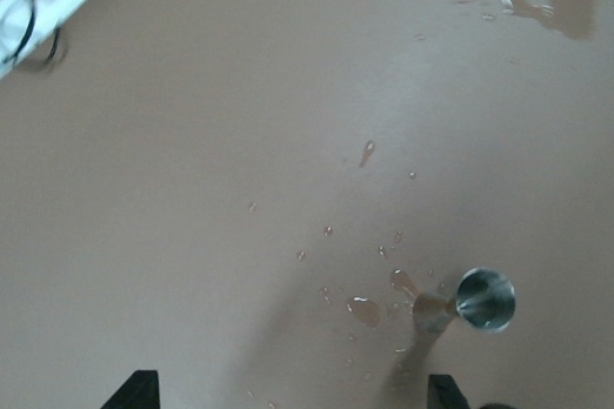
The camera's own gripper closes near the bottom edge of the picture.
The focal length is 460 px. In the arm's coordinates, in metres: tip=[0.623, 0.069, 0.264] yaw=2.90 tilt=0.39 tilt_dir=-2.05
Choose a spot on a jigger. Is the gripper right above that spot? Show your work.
Jigger: pixel (481, 301)
Spot straight below the gripper: (284, 375)
Error right in the picture: about 0.154 m
Error up in the picture: about 0.056 m
Picture right, in the arm's axes = (cos(yaw), sin(yaw)) = (cos(2.90), sin(2.90)) = (-0.971, 0.239)
Picture up, in the arm's axes = (-sin(yaw), cos(yaw)) = (-0.239, -0.971)
Move = error right * picture right + error up * picture up = 0.154 * (-0.971, 0.239) + 0.056 * (-0.239, -0.971) = (-0.163, -0.018) m
Goal = tip + move = (0.623, 0.069) + (-0.163, -0.018) = (0.460, 0.051) m
Length of the move = sqrt((-0.163)^2 + (-0.018)^2) = 0.164 m
Lined up (within 0.02 m)? 0.164 >= 0.02, so no
